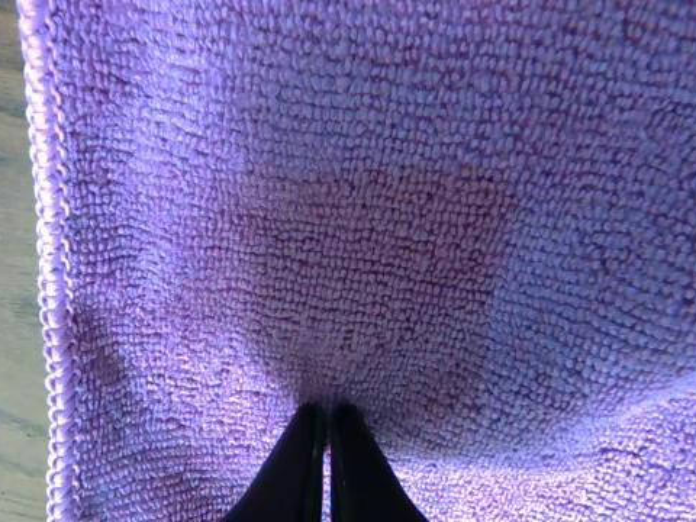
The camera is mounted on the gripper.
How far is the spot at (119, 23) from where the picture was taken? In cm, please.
6.0 cm
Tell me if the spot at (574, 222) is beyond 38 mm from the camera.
yes
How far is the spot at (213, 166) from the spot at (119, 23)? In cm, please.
2.2 cm
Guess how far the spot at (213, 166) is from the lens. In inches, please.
2.6 in
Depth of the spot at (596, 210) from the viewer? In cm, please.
6.6 cm
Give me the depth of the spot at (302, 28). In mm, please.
59 mm
